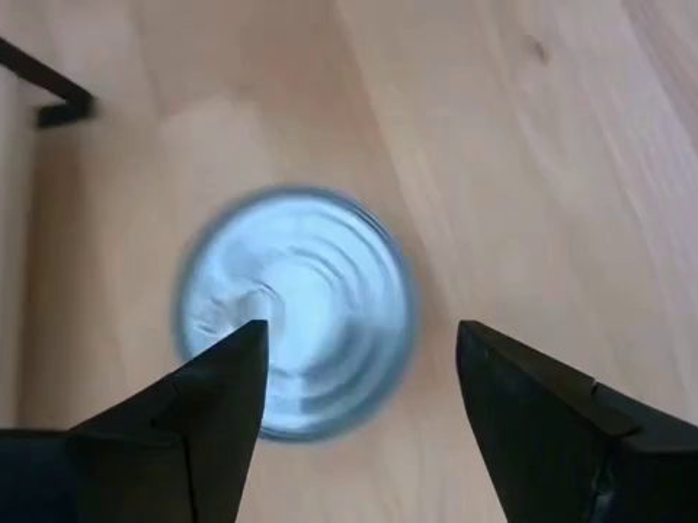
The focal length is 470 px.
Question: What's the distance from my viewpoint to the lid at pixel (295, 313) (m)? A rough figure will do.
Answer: About 0.15 m

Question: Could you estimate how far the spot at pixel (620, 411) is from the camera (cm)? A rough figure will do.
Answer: About 7 cm

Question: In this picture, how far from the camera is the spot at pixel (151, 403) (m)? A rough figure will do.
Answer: About 0.06 m

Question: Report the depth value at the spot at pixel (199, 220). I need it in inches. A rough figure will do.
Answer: About 8 in

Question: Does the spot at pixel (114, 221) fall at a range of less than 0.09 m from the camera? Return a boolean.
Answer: False

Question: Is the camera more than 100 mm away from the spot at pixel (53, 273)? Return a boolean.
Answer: True

